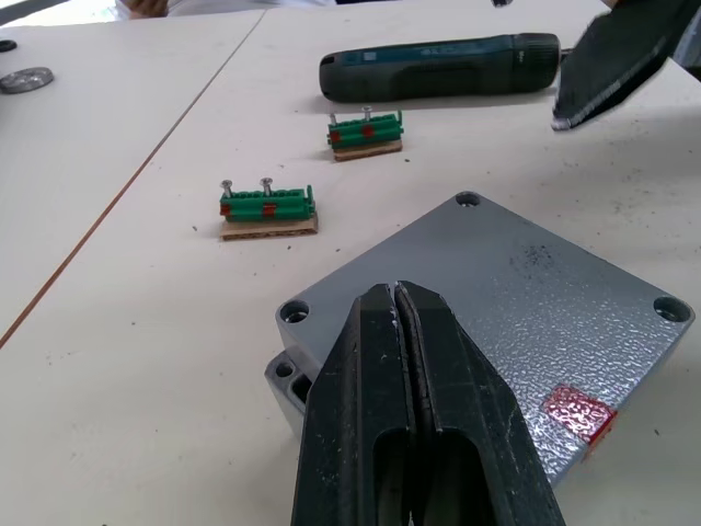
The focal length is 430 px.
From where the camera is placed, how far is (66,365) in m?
0.18

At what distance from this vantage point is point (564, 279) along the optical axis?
12.1cm

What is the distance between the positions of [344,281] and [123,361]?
4.32 inches

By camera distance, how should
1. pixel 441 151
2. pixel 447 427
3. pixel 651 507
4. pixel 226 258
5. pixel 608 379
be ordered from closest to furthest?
pixel 447 427
pixel 608 379
pixel 651 507
pixel 226 258
pixel 441 151

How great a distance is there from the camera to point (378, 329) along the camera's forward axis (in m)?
0.08

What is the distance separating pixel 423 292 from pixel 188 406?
108mm

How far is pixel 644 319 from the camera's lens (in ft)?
0.36

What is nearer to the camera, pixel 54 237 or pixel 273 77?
pixel 54 237

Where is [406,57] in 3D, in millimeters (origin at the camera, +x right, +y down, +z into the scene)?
(39, -140, 296)

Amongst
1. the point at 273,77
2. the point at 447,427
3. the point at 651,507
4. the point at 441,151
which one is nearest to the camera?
the point at 447,427

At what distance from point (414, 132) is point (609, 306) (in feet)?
0.67

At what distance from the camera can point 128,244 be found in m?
0.23

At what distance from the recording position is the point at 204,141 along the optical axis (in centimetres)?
30.8

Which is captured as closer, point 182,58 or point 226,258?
point 226,258

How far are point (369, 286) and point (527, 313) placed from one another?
1.72 inches

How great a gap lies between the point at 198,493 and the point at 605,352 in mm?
127

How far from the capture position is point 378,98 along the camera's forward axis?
31.3 centimetres

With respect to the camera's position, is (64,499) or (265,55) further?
(265,55)

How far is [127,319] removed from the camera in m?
0.19

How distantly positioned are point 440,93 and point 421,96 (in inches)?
0.57

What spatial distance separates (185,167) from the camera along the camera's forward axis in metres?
0.28

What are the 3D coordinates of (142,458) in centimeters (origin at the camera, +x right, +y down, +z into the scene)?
(-7.2, 6.8, 14.8)

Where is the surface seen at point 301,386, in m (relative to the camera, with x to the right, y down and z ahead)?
(-0.014, 0.036, 0.124)
